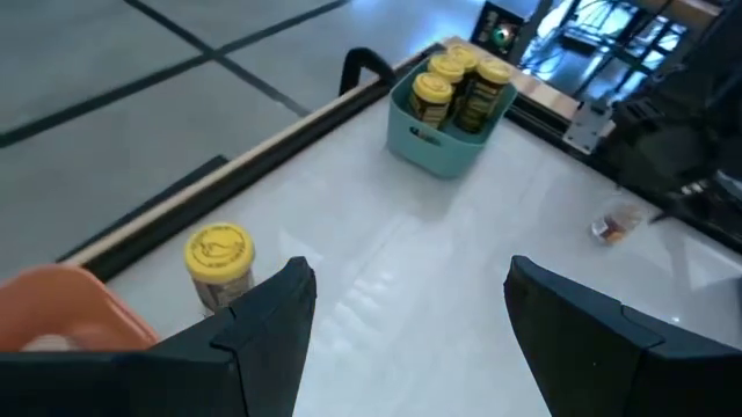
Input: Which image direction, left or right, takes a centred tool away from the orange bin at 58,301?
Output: Right.
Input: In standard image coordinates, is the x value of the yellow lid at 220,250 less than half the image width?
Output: Yes.
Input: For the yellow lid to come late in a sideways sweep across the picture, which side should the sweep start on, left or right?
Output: Right.
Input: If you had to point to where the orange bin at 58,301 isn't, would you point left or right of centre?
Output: Right.
